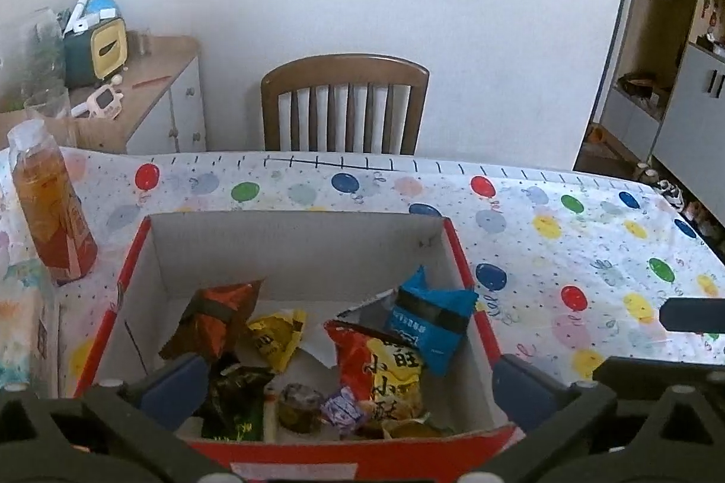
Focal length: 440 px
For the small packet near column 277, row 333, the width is 0.042 meters.
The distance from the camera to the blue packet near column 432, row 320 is 0.319 meters.
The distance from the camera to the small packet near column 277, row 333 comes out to 0.364 meters.
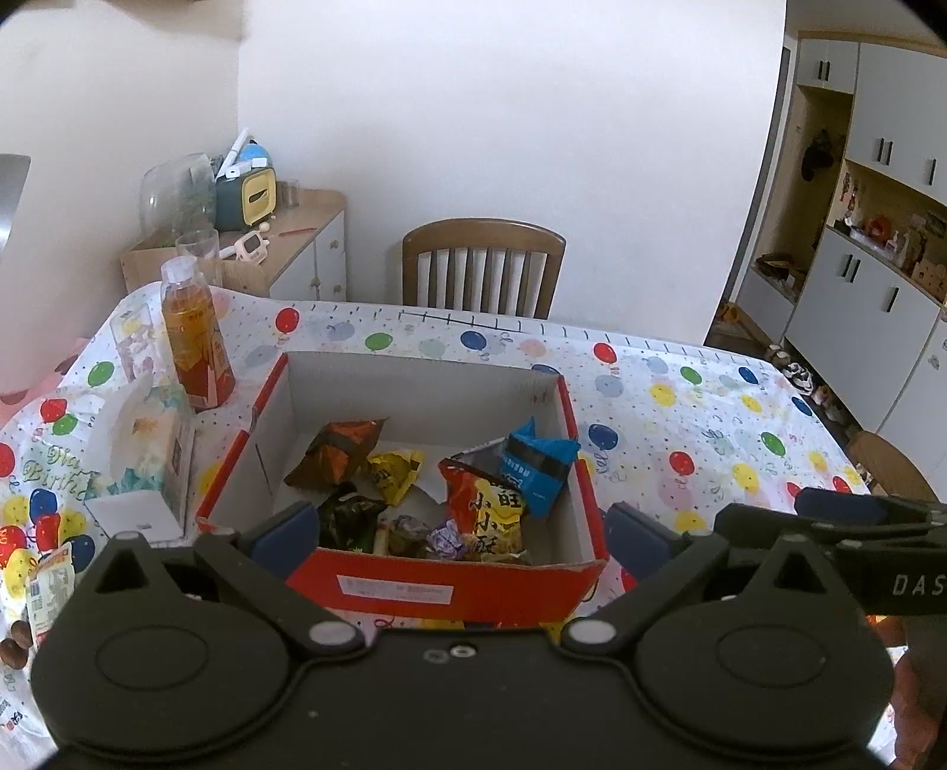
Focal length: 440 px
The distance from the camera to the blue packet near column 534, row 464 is 0.346 meters.
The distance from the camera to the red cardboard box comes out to 0.440 meters.
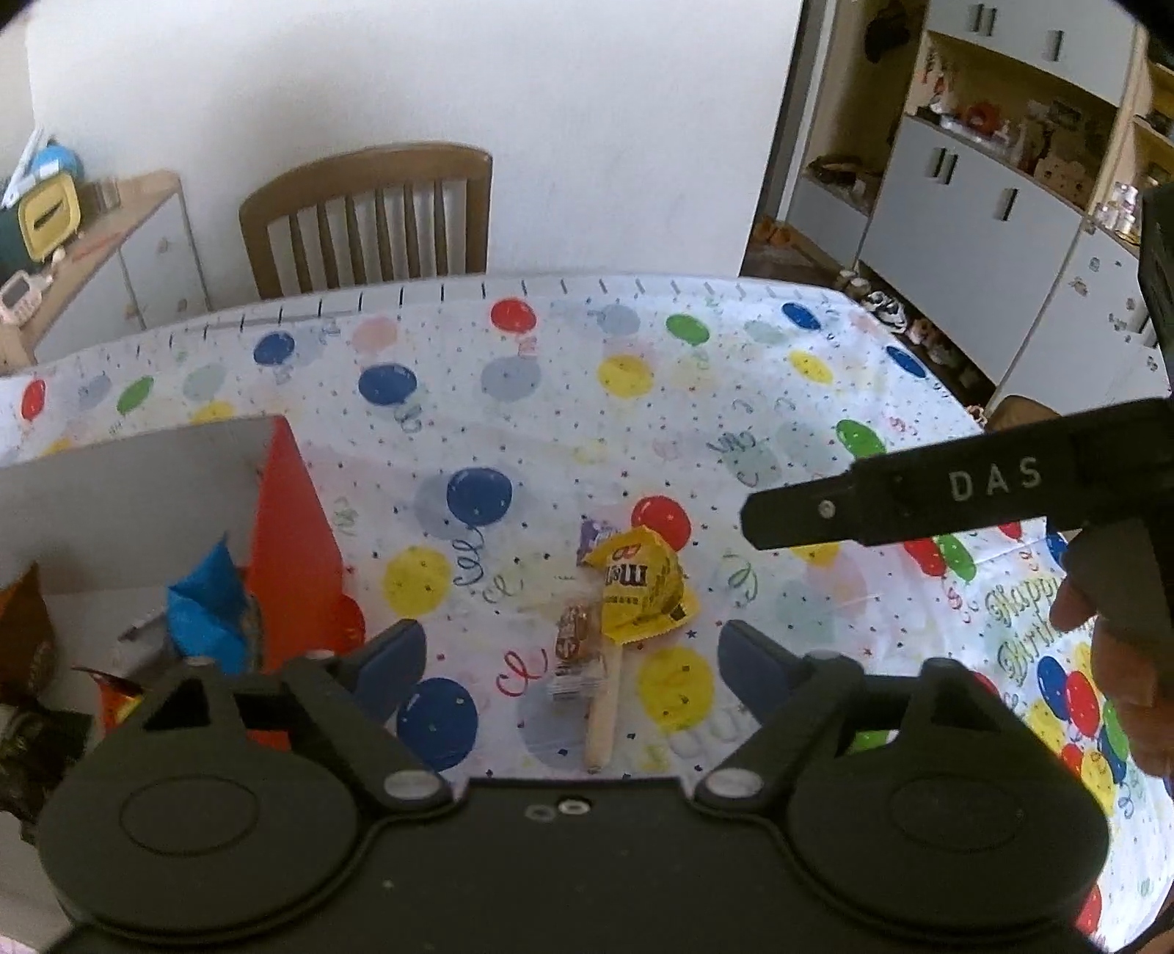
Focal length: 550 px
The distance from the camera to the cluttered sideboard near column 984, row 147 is 1.298 meters.
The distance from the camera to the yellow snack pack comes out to 0.251 meters.
